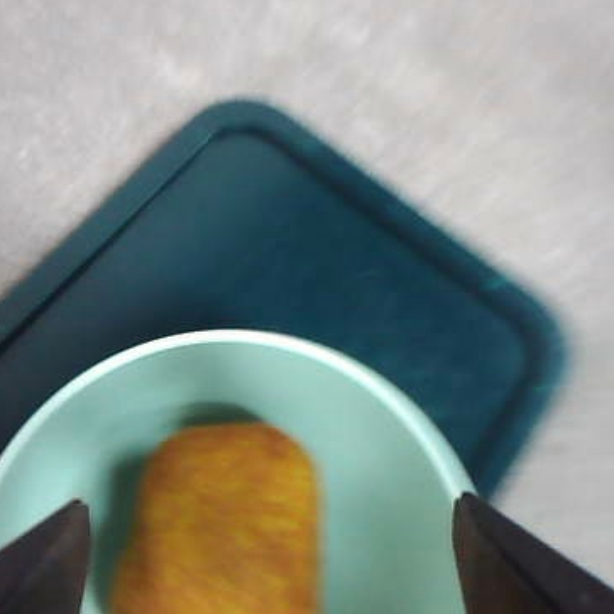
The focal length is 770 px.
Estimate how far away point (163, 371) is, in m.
0.21
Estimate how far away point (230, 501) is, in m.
0.20
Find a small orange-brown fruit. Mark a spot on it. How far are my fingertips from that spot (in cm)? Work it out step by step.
Where the fingertips would meet: pixel (281, 518), depth ~ 12.3 cm
Small orange-brown fruit: pixel (217, 559), depth ~ 18.9 cm
Forward = object depth - fingertip depth = 18.9 - 12.3 = 6.6 cm
Right of the fingertips ~ -1.5 cm
Down from the fingertips ~ 2.6 cm
Straight-line distance = sqrt(forward**2 + right**2 + down**2) = sqrt(6.6**2 + (-1.5)**2 + 2.6**2) = 7.3 cm
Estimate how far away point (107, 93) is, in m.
0.29
